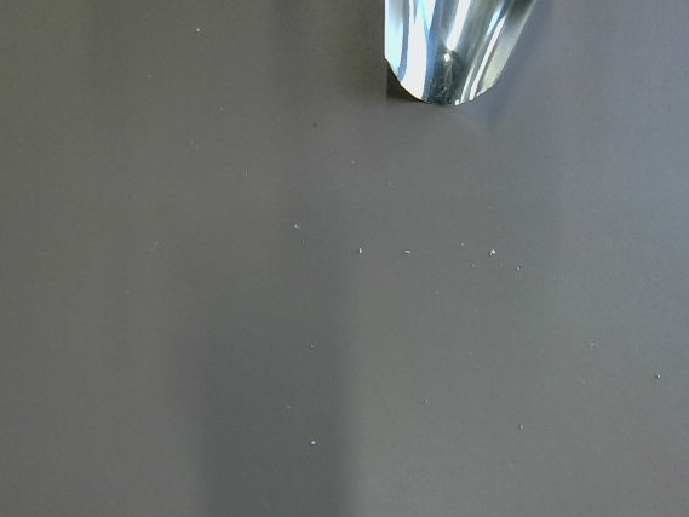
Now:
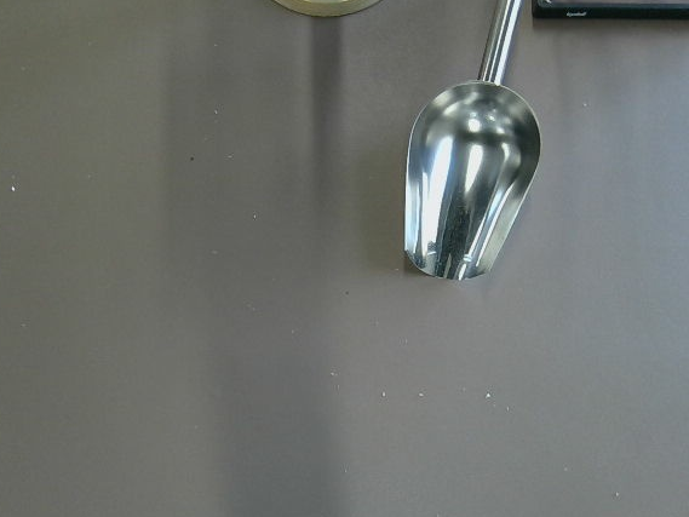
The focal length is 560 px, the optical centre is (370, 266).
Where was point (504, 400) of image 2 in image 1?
[513, 257]
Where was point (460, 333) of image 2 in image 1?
[458, 175]
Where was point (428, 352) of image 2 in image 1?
[417, 199]
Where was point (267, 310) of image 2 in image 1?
[215, 148]
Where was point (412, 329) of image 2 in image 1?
[397, 171]
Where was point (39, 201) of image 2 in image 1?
out of view
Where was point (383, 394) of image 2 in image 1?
[360, 251]
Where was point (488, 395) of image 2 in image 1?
[493, 251]
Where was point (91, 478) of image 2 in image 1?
[6, 354]
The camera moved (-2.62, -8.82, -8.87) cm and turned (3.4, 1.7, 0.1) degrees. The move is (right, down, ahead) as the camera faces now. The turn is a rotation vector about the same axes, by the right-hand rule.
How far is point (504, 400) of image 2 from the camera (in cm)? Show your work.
Match in image 1: (513, 257)
Lens distortion: small
With the camera's turn undone = (513, 257) rotated by (-3.4, -1.7, -0.1) degrees = (496, 290)
Shift in y = 290 - 400 = -110 px
Pixels from centre = 290 - 266 = 24 px
Depth = (focal length * move down - pixels from centre * move ahead) / shift = (560 * (-8.82) - 24 * (-8.87)) / (-110) = (-4939.2 - (-212.88)) / (-110) = -4726.32 / (-110) = 43.0 cm
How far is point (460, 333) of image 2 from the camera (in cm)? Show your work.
Match in image 1: (458, 175)
Lens distortion: small
With the camera's turn undone = (458, 175) rotated by (-3.4, -1.7, -0.1) degrees = (440, 209)
Shift in y = 209 - 333 = -124 px
Pixels from centre = 209 - 266 = -57 px
Depth = (focal length * move down - pixels from centre * move ahead) / shift = (560 * (-8.82) - (-57) * (-8.87)) / (-124) = (-4939.2 - 505.59) / (-124) = -5444.79 / (-124) = 43.9 cm
